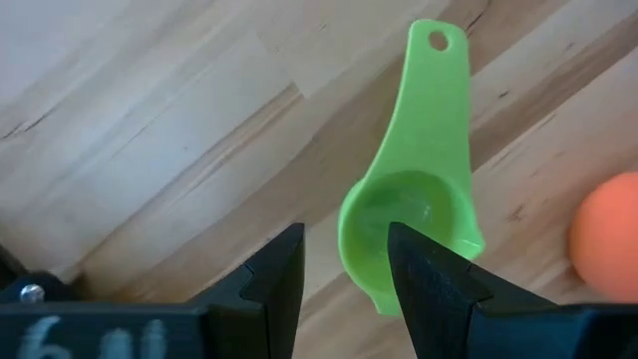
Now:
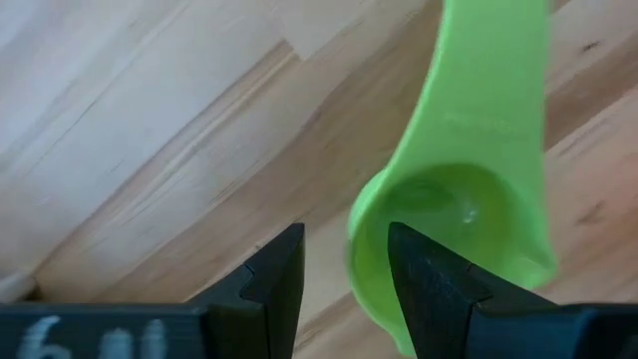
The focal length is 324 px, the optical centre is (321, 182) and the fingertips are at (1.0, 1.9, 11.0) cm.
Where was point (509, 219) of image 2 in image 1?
[452, 211]
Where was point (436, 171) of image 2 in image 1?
[400, 177]
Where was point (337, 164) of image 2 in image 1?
[329, 175]
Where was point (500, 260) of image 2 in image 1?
[449, 242]
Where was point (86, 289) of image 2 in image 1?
[125, 273]
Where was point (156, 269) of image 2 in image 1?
[185, 257]
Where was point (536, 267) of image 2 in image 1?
[472, 246]
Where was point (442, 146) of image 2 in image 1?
[402, 159]
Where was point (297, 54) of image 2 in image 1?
[302, 93]
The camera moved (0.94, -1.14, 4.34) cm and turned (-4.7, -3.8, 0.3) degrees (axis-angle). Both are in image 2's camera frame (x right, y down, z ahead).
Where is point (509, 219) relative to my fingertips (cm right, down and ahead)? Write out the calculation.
In image 1: (452, 211)
Lens distortion: small
Corrected for the turn = (452, 211) rotated by (4.7, 3.8, -0.3) degrees = (477, 184)
Shift in y = 184 - 219 = -35 px
Pixels from centre = 184 - 182 = 2 px
Depth = (focal length · move down - pixels from centre · move ahead) / shift = (324 · (-1.14) - 2 · 4.34) / (-35) = (-369.36 - 8.68) / (-35) = -378.04 / (-35) = 10.8 cm
Right of the camera = (x - centre x) · depth / focal length = (509 - 321) · 10.8 / 324 = 6.3 cm
Down from the camera = (y - centre y) · depth / focal length = (219 - 182) · 10.8 / 324 = 1.2 cm
Offset = (right, down, depth) - fingertips = (6.3, 1.2, 10.8) - (1.0, 1.9, 11.0) = (5.3, -0.7, -0.2) cm
Between the fingers? no
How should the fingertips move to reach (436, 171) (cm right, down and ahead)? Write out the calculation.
In image 1: (400, 177)
Lens distortion: small
Corrected for the turn = (400, 177) rotated by (4.7, 3.8, -0.3) degrees = (424, 149)
Shift in y = 149 - 171 = -22 px
Pixels from centre = 149 - 182 = -33 px
Depth = (focal length · move down - pixels from centre · move ahead) / shift = (324 · (-1.14) - (-33) · 4.34) / (-22) = (-369.36 - (-143.22)) / (-22) = -226.14 / (-22) = 10.3 cm
Right of the camera = (x - centre x) · depth / focal length = (436 - 321) · 10.3 / 324 = 3.7 cm
Down from the camera = (y - centre y) · depth / focal length = (171 - 182) · 10.3 / 324 = -0.3 cm
Offset = (right, down, depth) - fingertips = (3.7, -0.3, 10.3) - (1.0, 1.9, 11.0) = (2.7, -2.2, -0.7) cm
Between the fingers? no
